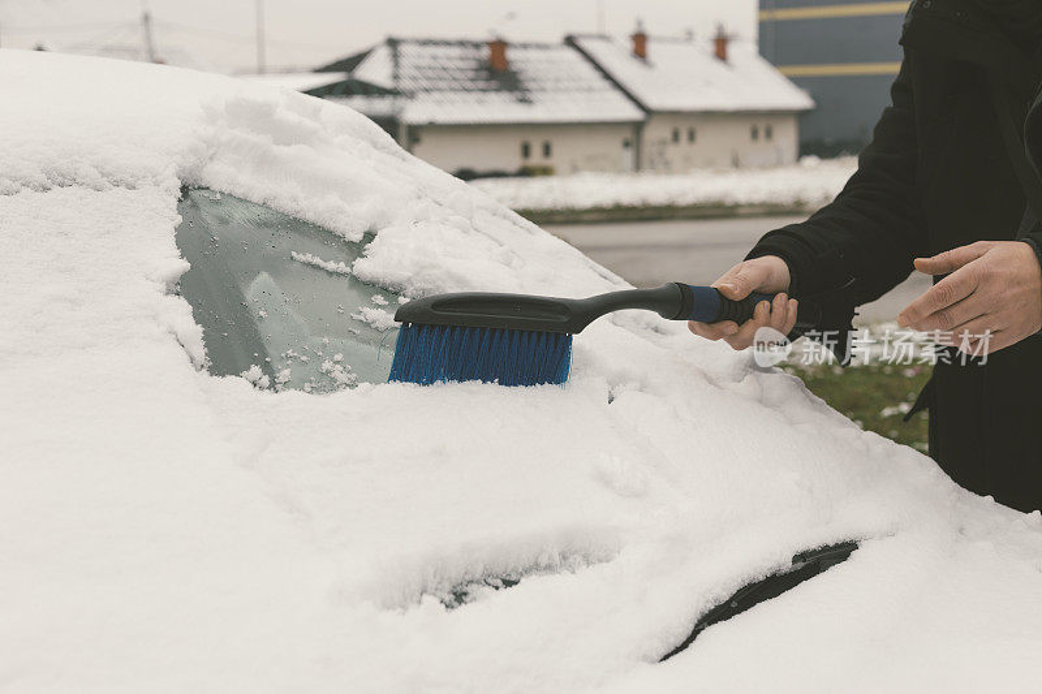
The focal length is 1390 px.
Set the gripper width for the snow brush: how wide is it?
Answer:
Approx. 0.11 meters
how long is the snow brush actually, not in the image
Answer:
Approx. 0.56 meters
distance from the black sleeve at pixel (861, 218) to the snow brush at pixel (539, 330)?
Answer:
Approx. 0.49 meters
